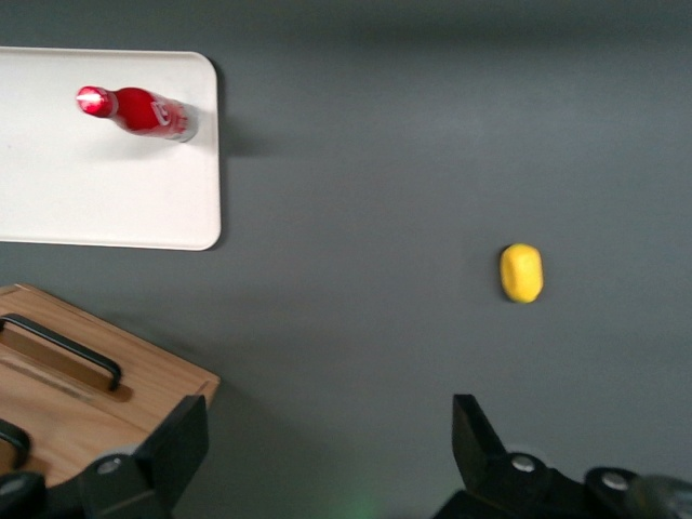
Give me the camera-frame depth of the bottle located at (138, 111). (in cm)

44.1 centimeters.

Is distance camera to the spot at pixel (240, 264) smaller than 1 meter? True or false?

True.

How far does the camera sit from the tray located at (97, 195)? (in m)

0.593 meters.

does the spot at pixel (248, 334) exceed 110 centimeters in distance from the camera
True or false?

False.

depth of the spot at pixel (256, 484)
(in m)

0.677 meters.

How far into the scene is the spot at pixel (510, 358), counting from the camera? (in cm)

61.4 centimeters.

